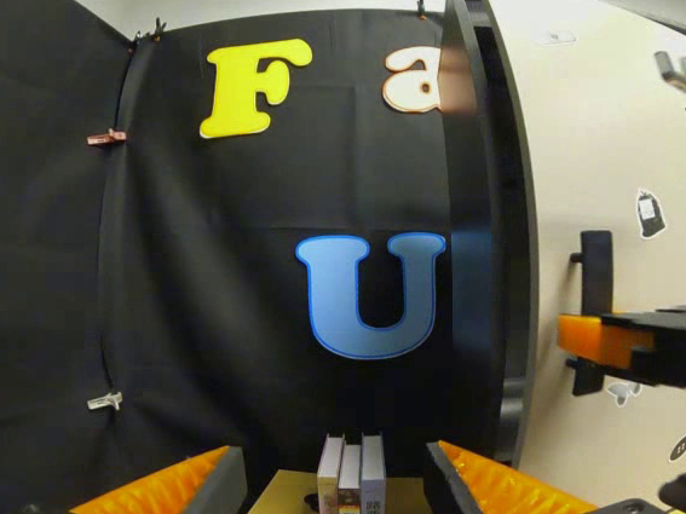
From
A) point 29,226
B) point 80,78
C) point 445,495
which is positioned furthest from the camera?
point 80,78

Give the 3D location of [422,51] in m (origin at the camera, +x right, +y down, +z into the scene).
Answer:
(0.200, -0.579, 0.822)

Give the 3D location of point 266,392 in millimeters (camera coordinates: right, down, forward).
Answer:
(-170, 345, 808)

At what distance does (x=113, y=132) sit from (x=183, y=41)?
14.03 inches

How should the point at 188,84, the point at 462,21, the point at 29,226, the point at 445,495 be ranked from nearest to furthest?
the point at 445,495 < the point at 462,21 < the point at 29,226 < the point at 188,84

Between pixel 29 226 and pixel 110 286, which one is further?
pixel 110 286

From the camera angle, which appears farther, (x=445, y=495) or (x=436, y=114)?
(x=436, y=114)

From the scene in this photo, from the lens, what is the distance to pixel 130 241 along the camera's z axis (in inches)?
32.15

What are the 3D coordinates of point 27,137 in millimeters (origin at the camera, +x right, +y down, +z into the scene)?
(-632, -281, 550)

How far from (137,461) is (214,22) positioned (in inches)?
54.25

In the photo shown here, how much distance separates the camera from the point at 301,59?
83.7 centimetres

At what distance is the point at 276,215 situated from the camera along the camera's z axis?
0.824 metres

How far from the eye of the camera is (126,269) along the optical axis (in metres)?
0.813

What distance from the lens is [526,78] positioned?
0.332 m

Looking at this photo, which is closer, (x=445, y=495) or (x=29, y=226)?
(x=445, y=495)

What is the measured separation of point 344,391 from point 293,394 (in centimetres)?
11.4

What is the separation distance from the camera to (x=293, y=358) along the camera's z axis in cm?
80.7

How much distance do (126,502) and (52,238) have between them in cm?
78.3

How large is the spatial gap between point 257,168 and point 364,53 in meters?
0.421

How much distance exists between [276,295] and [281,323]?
0.069 meters

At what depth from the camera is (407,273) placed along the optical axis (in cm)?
79.2

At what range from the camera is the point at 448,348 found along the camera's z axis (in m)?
0.783

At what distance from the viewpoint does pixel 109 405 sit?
2.442ft
